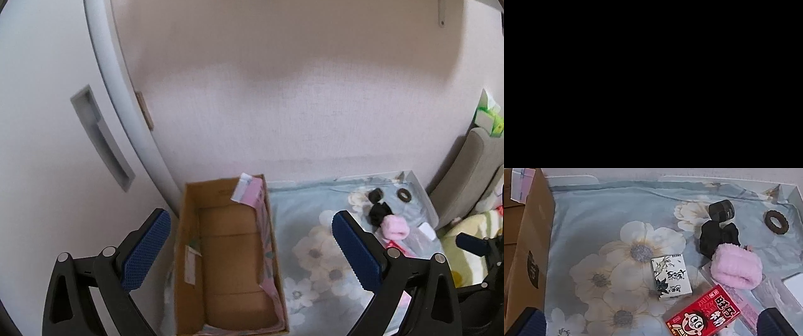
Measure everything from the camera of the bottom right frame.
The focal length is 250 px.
Which one is more in the foreground, the red carton at column 704, row 319 or the white printed box at column 671, row 278? Tell me briefly. -> The red carton, by the look of it.
Tell me the distance between the dark jar at column 722, row 210 and the floral cloth at column 609, row 205. Tell me briefly. -> Roughly 18.4 centimeters in a straight line.
I'm curious how wide the white printed box at column 671, row 278 is. Tell me briefly. -> About 4.6 centimeters across.
I need the actual distance from the red carton at column 704, row 319 to the white printed box at column 671, row 278, not the on-screen one. Answer in a sentence. -> The distance is about 7.4 centimeters.
